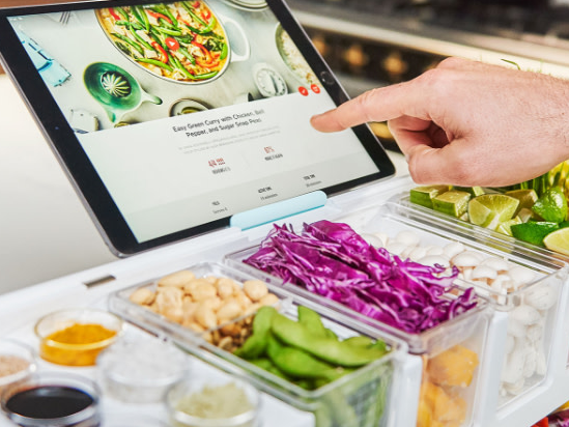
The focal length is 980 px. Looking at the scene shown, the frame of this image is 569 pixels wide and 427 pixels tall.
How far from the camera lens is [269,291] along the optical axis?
0.82 m

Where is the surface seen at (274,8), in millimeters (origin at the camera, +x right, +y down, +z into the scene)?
(-12, -240, 1155)

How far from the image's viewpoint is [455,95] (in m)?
0.96

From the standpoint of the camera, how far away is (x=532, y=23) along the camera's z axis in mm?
2782

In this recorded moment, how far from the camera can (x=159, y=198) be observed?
916 mm

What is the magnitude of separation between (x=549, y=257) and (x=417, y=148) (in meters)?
0.20

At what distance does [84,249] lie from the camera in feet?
4.42

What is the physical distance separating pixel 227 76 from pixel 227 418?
0.53 meters

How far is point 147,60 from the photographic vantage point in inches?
39.2

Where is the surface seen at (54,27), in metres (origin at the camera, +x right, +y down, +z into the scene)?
(-0.22, -0.18, 0.95)

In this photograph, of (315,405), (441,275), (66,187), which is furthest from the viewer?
(66,187)

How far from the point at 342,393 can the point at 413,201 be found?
436mm

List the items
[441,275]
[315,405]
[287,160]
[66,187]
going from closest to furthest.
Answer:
1. [315,405]
2. [441,275]
3. [287,160]
4. [66,187]

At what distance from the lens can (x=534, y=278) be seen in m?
0.87

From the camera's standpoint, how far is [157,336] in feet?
2.40

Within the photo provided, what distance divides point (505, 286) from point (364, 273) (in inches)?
5.0

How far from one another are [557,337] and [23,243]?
78cm

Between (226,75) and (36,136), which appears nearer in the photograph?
(226,75)

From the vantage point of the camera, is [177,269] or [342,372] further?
[177,269]

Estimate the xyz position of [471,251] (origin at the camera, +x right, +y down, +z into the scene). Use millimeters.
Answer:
(181, 37, 934)

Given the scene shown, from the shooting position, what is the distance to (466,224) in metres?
0.98

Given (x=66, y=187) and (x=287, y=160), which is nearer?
(x=287, y=160)

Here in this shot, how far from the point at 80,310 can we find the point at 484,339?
0.32 metres
